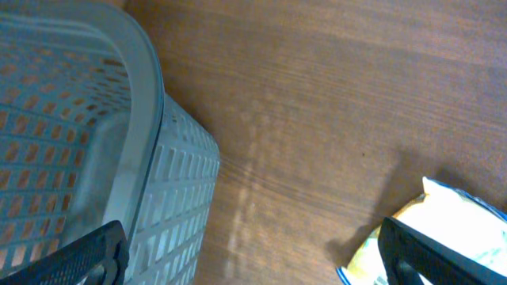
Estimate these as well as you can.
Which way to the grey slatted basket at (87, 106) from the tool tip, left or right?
left
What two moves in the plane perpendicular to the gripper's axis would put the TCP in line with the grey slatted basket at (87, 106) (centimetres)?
25.0 centimetres to the left / 4.6 centimetres down
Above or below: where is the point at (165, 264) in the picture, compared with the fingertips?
below
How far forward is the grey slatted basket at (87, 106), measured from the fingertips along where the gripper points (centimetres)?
29.5 centimetres
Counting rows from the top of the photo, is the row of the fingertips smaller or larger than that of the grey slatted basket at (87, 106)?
larger
